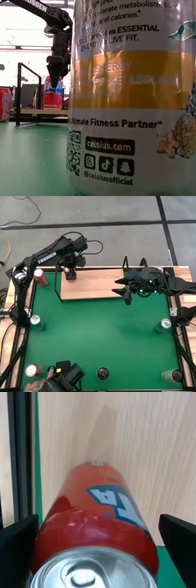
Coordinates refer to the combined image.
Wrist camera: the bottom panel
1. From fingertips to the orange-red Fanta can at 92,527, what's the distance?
4.1 cm
